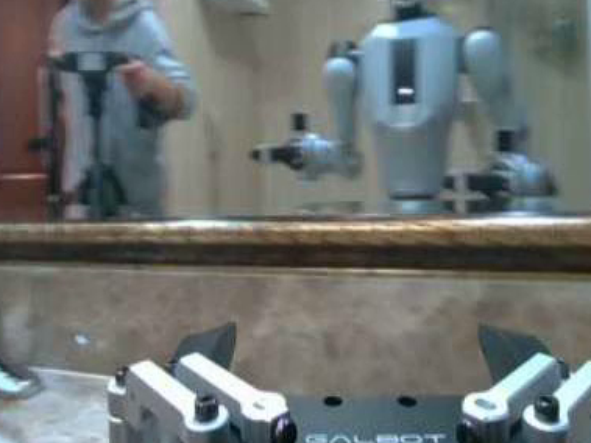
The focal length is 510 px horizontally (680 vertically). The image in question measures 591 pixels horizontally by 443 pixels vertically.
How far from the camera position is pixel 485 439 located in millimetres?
121

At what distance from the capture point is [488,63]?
96.7cm

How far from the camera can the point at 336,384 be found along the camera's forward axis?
56.0cm

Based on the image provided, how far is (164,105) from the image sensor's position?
1.27 m
